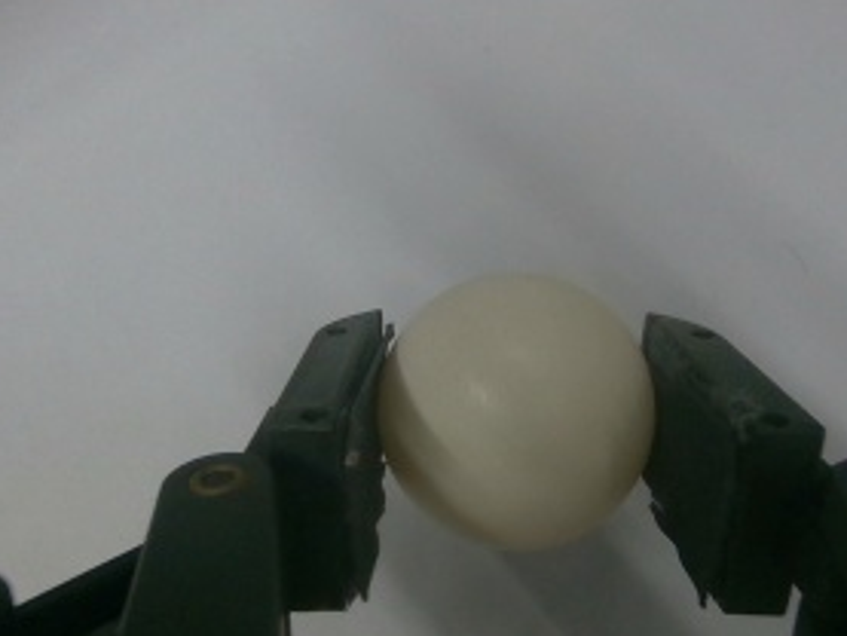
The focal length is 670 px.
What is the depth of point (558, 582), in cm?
12.7
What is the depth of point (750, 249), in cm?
15.0
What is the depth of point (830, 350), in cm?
14.1
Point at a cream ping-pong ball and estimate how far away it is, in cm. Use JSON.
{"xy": [512, 451], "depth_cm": 7.7}
